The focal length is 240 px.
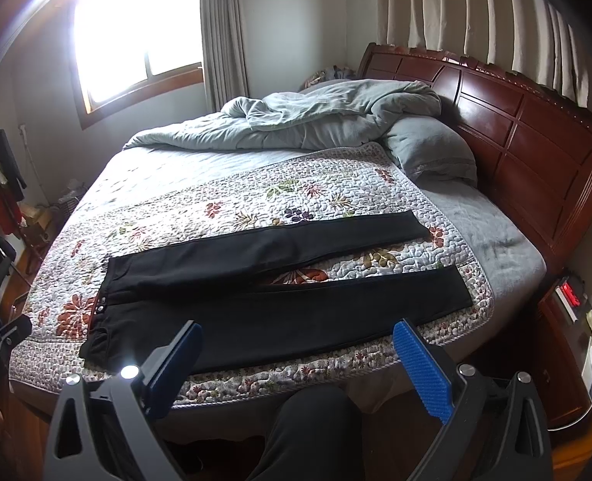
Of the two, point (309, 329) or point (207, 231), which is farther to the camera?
point (207, 231)

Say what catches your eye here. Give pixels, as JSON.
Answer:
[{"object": "nightstand", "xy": [571, 338]}, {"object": "wooden headboard", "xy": [529, 137]}]

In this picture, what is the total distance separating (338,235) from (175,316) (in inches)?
16.45

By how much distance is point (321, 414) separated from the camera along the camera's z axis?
0.282 m

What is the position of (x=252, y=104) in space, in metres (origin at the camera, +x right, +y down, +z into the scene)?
(-0.247, -0.776, 1.168)

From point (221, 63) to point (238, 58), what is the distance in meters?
0.147

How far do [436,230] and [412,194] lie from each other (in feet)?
0.579

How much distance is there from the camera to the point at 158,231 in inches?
25.89

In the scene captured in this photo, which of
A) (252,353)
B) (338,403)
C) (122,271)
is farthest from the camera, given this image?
(122,271)

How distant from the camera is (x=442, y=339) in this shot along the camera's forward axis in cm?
37.8

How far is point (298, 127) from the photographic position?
0.943 m

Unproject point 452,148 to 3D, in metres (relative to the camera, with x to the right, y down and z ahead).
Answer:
(0.604, -0.366, 0.720)

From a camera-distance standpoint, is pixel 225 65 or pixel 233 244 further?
pixel 225 65

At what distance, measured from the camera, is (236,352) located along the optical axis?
1.232ft

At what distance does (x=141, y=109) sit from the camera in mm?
1596

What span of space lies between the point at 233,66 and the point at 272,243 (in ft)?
5.977

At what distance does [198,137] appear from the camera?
3.745 ft

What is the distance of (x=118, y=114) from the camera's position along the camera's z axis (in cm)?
152.6
